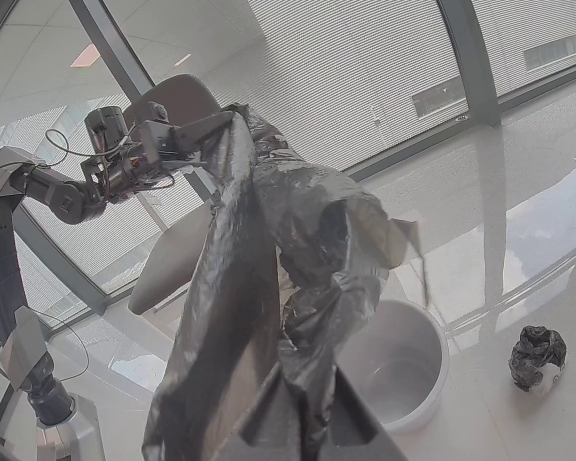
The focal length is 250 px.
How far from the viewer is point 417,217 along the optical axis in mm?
863

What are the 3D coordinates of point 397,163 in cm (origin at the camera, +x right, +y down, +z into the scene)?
(56.0, -34.3, 117.8)

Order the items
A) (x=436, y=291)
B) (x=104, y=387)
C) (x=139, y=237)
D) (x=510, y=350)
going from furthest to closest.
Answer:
(x=139, y=237) > (x=104, y=387) > (x=436, y=291) > (x=510, y=350)

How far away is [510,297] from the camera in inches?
18.45

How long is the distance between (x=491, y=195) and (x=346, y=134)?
0.73 m

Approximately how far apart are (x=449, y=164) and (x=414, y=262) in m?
0.56

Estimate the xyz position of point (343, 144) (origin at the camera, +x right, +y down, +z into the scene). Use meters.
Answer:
(0.279, -0.436, 1.209)

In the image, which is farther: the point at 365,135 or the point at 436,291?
the point at 365,135

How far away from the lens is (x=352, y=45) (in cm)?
95.7

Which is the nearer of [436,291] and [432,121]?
[436,291]

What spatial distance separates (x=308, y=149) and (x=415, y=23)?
2.744 ft

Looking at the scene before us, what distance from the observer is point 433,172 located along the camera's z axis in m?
0.98

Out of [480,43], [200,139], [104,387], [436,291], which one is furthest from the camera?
[104,387]

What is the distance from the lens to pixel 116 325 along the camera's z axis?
141.6 cm

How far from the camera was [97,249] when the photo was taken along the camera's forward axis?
1.51 meters

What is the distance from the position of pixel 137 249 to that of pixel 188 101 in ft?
3.99

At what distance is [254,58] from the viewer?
39.23 inches

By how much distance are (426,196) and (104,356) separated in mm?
1891

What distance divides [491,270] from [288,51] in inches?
45.72

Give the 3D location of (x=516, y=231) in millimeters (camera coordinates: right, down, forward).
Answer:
(676, 8, 568)

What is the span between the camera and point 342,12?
878mm

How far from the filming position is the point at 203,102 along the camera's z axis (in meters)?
0.66

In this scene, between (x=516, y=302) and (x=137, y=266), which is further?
(x=137, y=266)
